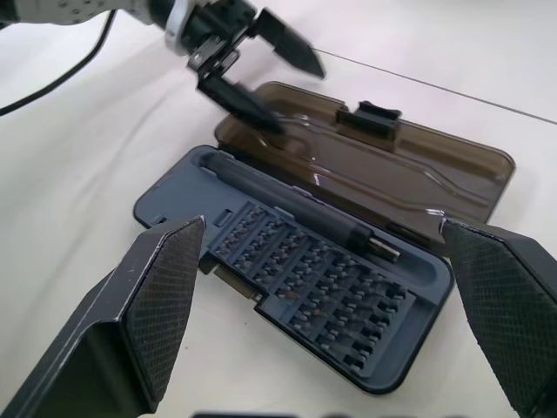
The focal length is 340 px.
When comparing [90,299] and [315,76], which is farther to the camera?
[315,76]

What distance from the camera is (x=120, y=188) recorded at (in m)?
0.300

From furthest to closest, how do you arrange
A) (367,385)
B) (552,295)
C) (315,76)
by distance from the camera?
1. (315,76)
2. (367,385)
3. (552,295)

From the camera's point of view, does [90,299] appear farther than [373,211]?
No

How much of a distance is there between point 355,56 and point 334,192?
0.585 feet

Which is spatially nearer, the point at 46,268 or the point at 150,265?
the point at 150,265

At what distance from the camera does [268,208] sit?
225 millimetres

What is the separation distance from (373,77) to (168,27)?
185 millimetres

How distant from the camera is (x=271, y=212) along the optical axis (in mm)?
224

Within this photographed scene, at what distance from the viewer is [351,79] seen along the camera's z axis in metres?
0.324

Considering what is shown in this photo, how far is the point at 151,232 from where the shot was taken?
0.081 meters

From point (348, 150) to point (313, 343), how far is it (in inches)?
5.68

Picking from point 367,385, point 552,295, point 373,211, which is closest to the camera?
point 552,295

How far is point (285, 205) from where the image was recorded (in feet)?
0.723

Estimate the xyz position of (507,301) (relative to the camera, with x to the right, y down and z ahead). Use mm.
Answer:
(49, 20, 72)

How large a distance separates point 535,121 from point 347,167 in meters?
0.150

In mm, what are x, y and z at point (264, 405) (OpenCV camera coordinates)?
(-5, 104, 180)

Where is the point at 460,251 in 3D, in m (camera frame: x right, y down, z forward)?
(0.051, 0.011, 0.092)

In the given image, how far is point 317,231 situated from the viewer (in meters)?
0.211

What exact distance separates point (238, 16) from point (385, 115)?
5.30 inches

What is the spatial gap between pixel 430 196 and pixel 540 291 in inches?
6.83

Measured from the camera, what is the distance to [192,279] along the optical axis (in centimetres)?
9.3

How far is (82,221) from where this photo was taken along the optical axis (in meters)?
0.287
